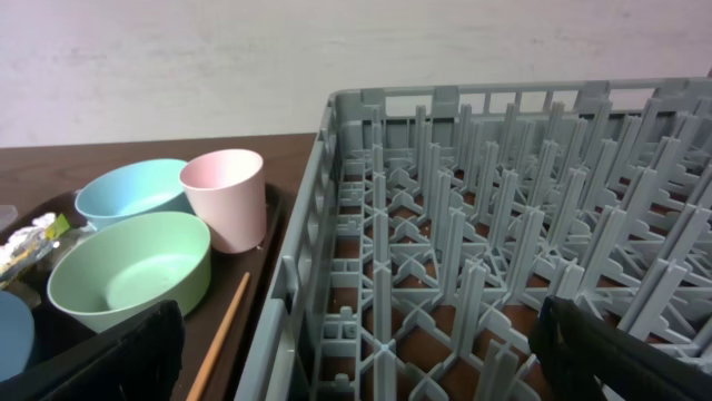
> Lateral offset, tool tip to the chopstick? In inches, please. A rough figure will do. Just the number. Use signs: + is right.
-4
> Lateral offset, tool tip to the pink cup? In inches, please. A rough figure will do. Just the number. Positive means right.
-5
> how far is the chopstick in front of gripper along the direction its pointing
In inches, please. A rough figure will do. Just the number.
5
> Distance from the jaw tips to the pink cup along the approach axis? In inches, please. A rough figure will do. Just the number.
10
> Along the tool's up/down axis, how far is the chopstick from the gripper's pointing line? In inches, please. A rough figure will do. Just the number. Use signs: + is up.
-5
